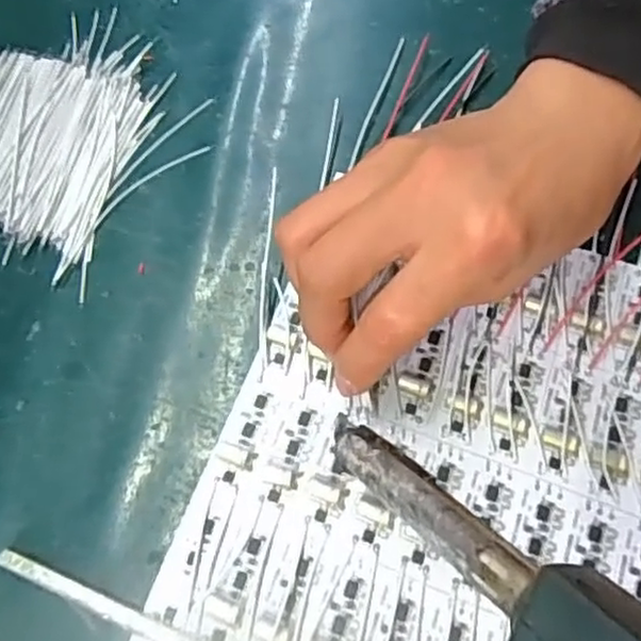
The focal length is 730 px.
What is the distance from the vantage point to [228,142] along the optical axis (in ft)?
1.061

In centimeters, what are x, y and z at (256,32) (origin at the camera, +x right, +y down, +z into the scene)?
(-3.2, -14.3, 34.2)

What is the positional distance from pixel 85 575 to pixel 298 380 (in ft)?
0.323

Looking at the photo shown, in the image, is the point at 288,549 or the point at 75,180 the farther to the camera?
the point at 75,180

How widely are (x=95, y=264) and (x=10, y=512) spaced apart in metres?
0.098

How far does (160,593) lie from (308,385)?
8.5 cm

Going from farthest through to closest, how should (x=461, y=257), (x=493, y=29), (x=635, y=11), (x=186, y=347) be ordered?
(x=493, y=29), (x=186, y=347), (x=635, y=11), (x=461, y=257)

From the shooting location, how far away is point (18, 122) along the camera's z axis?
32.2cm

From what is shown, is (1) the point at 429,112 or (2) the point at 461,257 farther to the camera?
(1) the point at 429,112

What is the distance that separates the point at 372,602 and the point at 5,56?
285 mm

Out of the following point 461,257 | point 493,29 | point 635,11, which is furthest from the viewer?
point 493,29

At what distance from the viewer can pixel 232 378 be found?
0.292m

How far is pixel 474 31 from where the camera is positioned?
0.335m

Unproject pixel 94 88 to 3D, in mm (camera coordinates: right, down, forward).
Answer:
(-107, -110, 331)

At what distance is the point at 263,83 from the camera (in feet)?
1.096

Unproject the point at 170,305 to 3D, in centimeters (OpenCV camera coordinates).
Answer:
(-6.1, -0.8, 30.2)

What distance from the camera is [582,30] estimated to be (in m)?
0.257

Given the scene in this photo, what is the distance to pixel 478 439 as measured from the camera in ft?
0.908

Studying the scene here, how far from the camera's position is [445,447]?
277 millimetres

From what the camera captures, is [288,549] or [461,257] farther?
[288,549]

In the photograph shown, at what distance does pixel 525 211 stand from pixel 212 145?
0.161m

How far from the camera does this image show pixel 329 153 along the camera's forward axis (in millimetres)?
321

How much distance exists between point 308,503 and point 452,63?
0.668 ft
